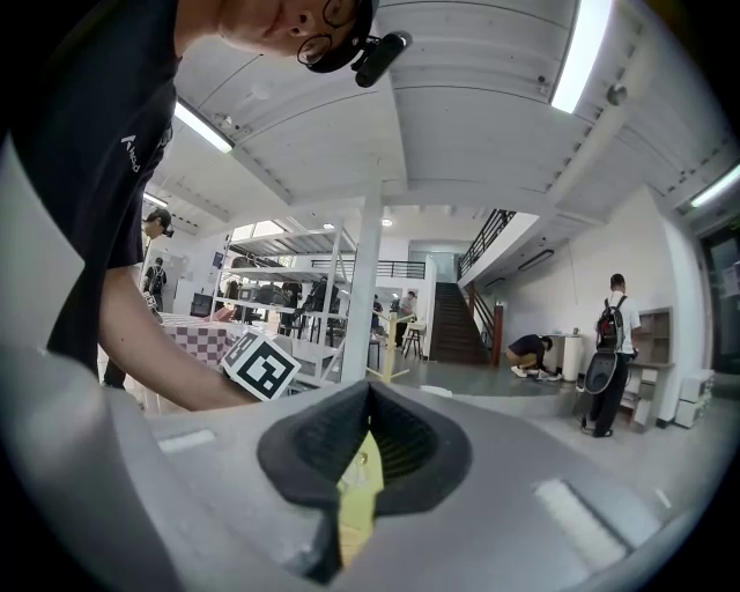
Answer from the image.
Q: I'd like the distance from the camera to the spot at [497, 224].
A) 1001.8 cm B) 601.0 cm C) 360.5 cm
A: C)
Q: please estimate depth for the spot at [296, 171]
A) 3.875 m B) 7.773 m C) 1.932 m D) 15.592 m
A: C)
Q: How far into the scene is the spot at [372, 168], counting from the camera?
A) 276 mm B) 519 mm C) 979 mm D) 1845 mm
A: D)
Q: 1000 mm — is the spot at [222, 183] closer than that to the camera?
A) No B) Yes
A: A)
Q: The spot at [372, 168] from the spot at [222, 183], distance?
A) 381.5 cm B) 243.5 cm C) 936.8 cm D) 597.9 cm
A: B)
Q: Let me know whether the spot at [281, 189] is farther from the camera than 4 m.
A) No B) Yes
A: A)
